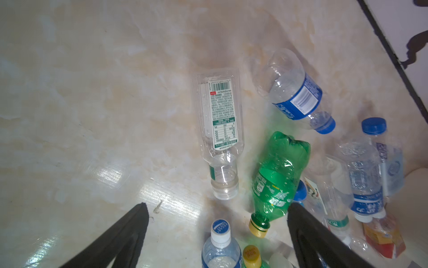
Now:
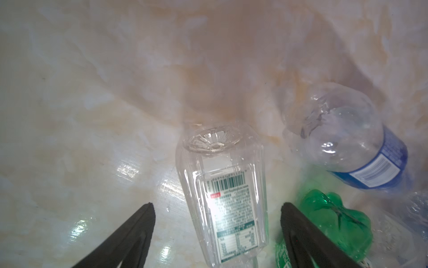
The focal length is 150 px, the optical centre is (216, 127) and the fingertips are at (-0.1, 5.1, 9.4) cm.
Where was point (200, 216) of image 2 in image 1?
[203, 108]
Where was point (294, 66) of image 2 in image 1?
[259, 45]
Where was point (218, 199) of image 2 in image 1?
[214, 96]
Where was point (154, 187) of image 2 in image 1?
[166, 119]
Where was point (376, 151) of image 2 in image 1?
[301, 83]
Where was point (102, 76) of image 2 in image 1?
[142, 35]
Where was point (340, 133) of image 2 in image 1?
[281, 73]
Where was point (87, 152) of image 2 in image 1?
[123, 86]
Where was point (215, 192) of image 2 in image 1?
[213, 91]
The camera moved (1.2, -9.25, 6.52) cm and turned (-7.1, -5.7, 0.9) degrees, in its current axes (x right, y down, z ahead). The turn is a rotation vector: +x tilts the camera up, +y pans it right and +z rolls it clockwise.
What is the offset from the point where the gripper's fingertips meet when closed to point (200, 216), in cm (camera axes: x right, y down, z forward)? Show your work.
Match in image 1: (203, 108)
Lens distortion: small
Without the rotation = (203, 108) rotated by (7.1, 5.7, -0.9) degrees = (217, 89)
Shift in y = 89 - 216 = -127 px
Pixels from centre = 89 - 127 = -38 px
Depth = (focal length * move down - pixels from centre * move ahead) / shift = (150 * (-9.25) - (-38) * 6.52) / (-127) = (-1387.5 - (-247.76)) / (-127) = -1139.74 / (-127) = 9.0 cm
Right of the camera ~ -0.9 cm
Down from the camera ~ 5.0 cm
From the fingertips = (right, down, depth) - fingertips = (-0.9, 5.0, 9.0) - (-0.1, 5.1, 9.4) = (-0.8, -0.1, -0.4) cm
Would closing now pinch that exact spot? yes
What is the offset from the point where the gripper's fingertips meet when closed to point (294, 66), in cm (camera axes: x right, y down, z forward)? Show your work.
Match in image 1: (259, 45)
Lens distortion: small, but non-square pixels can throw off triangulation
Estimated depth ~ 14.0 cm
Right of the camera ~ 7.3 cm
Down from the camera ~ -5.3 cm
From the fingertips = (right, down, depth) - fingertips = (7.3, -5.3, 14.0) - (-0.1, 5.1, 9.4) = (7.4, -10.4, 4.6) cm
Would closing now pinch that exact spot? no
